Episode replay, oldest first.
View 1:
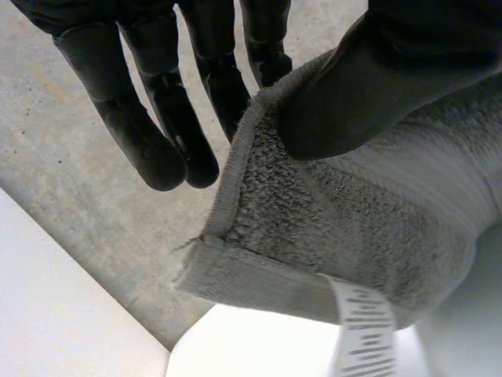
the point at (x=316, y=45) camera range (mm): 723
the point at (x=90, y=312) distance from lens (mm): 583
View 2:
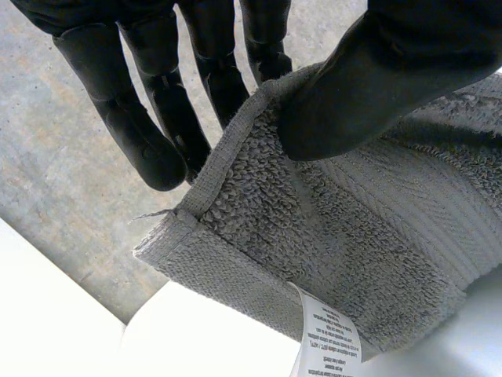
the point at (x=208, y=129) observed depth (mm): 700
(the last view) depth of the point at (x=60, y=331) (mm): 527
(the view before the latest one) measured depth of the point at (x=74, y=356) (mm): 485
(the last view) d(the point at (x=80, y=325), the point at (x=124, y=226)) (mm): 207
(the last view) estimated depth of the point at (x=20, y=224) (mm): 627
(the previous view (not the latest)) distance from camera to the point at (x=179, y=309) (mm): 707
